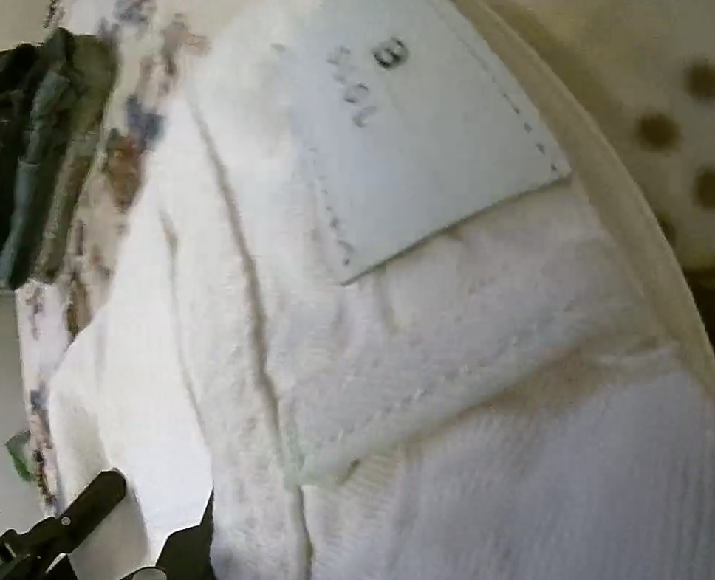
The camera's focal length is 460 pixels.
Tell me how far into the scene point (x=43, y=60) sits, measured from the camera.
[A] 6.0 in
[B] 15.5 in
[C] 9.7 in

B

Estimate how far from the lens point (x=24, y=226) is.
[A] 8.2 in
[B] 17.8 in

B

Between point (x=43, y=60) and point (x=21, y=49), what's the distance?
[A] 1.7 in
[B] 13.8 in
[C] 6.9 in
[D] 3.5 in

A

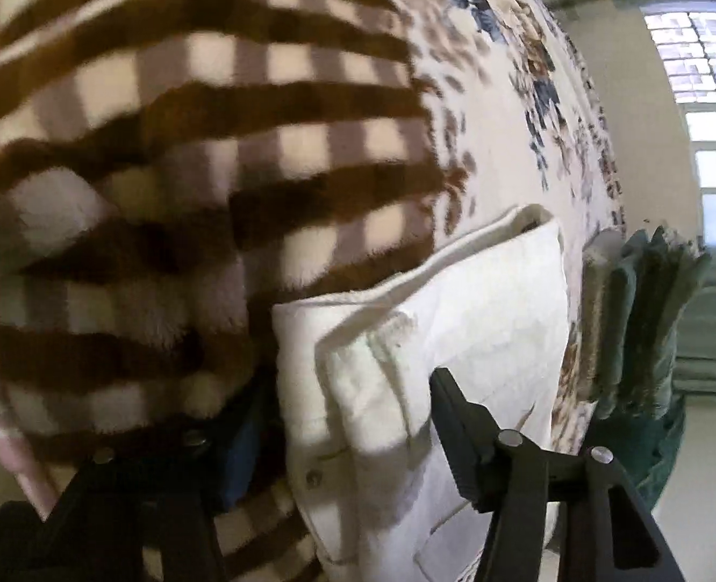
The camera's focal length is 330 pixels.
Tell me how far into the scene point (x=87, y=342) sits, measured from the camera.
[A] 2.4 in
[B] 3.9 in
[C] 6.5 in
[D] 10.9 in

A

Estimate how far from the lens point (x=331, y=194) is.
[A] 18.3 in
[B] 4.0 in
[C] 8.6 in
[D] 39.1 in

B

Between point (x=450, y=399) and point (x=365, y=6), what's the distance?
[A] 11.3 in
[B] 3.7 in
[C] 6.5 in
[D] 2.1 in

C

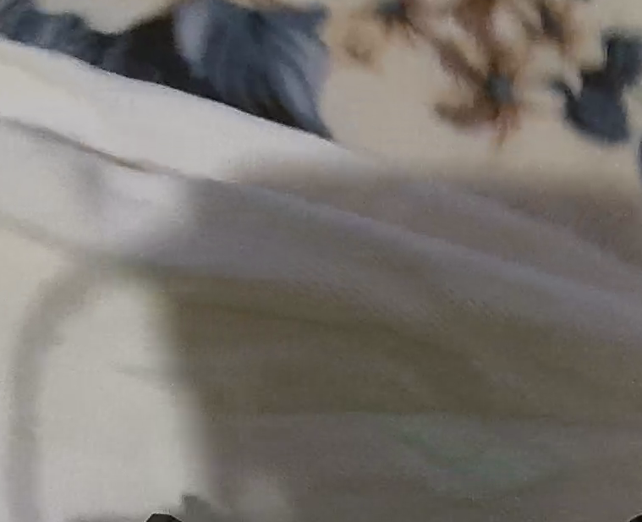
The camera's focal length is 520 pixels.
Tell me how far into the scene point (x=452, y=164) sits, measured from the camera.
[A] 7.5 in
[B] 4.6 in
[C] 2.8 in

B

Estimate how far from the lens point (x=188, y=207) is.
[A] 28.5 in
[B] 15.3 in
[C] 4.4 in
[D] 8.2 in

C

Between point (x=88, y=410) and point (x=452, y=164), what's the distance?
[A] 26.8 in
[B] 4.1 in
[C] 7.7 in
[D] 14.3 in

B

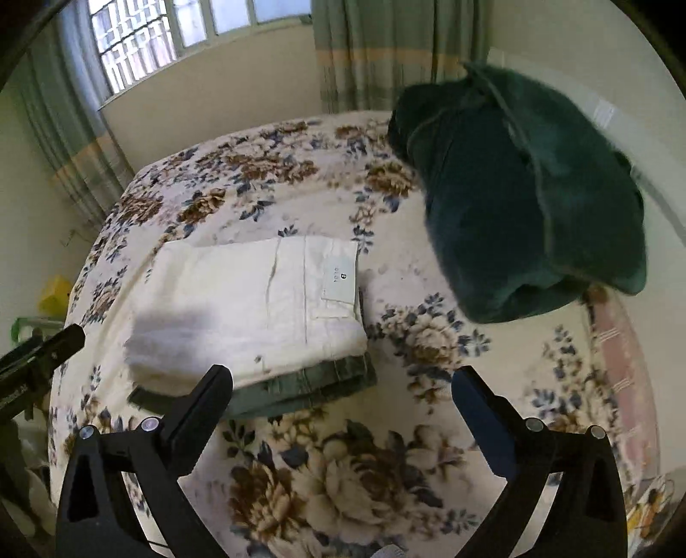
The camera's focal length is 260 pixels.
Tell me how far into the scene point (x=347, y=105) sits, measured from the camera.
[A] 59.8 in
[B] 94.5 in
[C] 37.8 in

C

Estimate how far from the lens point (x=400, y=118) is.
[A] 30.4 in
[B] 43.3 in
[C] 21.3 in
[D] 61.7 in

C

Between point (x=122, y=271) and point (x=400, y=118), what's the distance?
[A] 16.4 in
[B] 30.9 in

B

